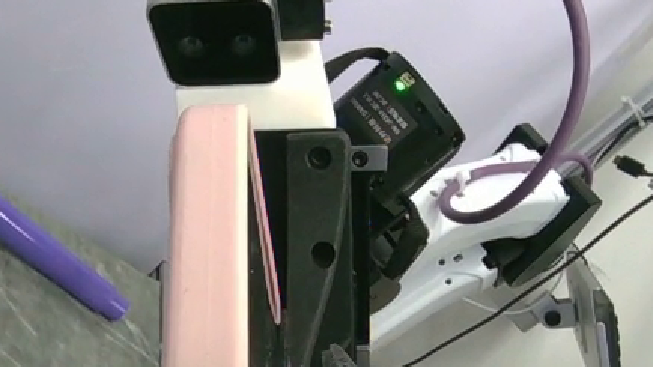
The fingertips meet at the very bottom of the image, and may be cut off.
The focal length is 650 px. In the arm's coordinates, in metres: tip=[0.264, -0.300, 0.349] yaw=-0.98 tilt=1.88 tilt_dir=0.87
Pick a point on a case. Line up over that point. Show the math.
Case: at (205, 336)
Spot straight below the gripper: below the image
Error right in the image ≈ -0.028 m
Error up in the image ≈ -0.050 m (measured parallel to the ground, though from here the point appears above the landing spot)
Image right, in the arm's axes = (cos(yaw), sin(yaw)) = (cos(-0.98), sin(-0.98)) = (0.557, -0.830)
Image up, in the arm's axes = (-sin(yaw), cos(yaw)) = (0.830, 0.557)
Move = error right × image right + error up × image up = -0.028 × (0.557, -0.830) + (-0.050) × (0.830, 0.557) = (-0.057, -0.005) m
Target = tip + move = (0.264, -0.300) + (-0.057, -0.005) = (0.207, -0.305) m
Length of the move = √((-0.057)² + (-0.005)²) = 0.057 m
Lined up before the move (within 0.02 m)? 0.057 ≥ 0.02, so no
